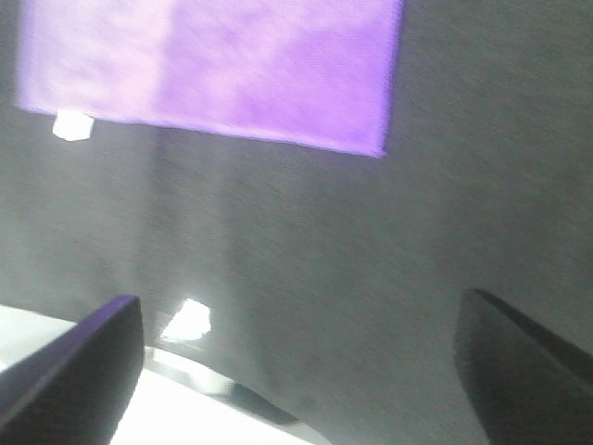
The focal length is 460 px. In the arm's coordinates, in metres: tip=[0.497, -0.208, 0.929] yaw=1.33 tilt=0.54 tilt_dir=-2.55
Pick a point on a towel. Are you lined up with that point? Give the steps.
Towel: at (213, 65)
Spot straight below the gripper: (410, 254)
Error right in the picture ≈ -0.146 m
Error up in the picture ≈ 0.134 m
Picture right, in the arm's axes = (cos(yaw), sin(yaw)) = (cos(1.33), sin(1.33)) = (0.238, 0.971)
Picture up, in the arm's axes = (-sin(yaw), cos(yaw)) = (-0.971, 0.238)
Move = error right × picture right + error up × picture up = -0.146 × (0.238, 0.971) + 0.134 × (-0.971, 0.238) = (-0.165, -0.110) m
New position = tip + move = (0.497, -0.208) + (-0.165, -0.110) = (0.332, -0.318) m
Length of the move = √((-0.165)² + (-0.110)²) = 0.198 m
Lined up (within 0.02 m)? 0.198 ≥ 0.02, so no
